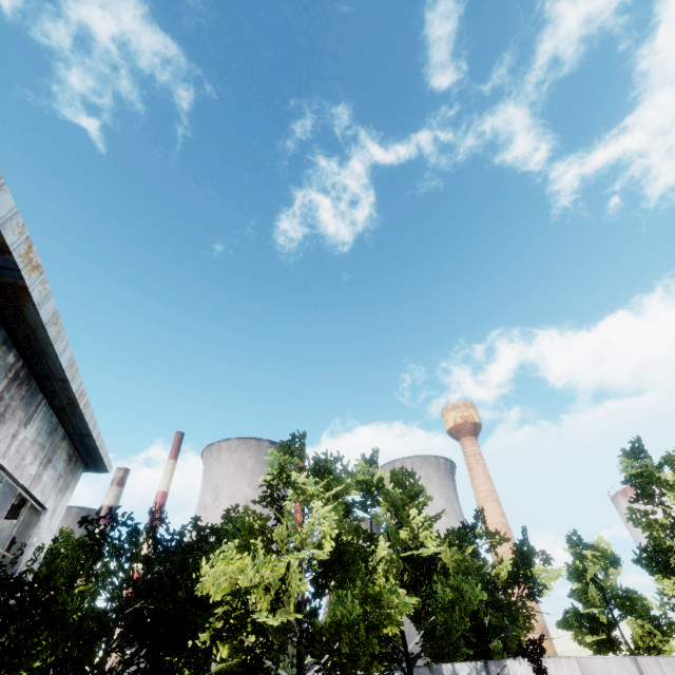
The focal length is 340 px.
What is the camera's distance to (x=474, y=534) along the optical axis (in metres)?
19.7

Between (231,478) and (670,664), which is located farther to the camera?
(231,478)

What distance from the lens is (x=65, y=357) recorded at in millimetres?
8773

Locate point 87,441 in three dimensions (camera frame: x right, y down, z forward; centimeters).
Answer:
(-849, 352, 1144)

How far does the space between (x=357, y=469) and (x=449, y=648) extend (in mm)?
6999

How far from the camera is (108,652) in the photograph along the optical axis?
8.41 m

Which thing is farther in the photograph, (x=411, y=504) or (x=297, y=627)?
(x=411, y=504)

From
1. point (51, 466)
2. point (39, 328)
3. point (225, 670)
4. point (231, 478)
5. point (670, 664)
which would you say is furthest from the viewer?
point (231, 478)

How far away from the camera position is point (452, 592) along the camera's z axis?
43.9 feet

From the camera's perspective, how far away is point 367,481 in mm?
16203

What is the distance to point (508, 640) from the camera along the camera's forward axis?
16797mm

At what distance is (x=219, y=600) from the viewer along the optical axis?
28.0 feet

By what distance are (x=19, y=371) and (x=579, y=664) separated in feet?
76.7

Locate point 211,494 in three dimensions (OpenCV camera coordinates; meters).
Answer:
(-28.64, 35.59, 76.69)

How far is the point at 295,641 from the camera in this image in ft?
28.0

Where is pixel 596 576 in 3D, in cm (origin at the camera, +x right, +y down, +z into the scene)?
(1398, 1290, 1822)

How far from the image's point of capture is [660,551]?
13.4 metres

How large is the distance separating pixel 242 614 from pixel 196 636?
142 centimetres

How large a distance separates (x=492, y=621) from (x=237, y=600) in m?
15.6

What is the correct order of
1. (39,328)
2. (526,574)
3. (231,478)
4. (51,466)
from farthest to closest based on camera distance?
(231,478) → (526,574) → (51,466) → (39,328)

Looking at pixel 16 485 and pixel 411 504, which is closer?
pixel 16 485

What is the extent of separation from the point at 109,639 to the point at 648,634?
22.3 m

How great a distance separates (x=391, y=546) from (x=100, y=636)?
10940 mm
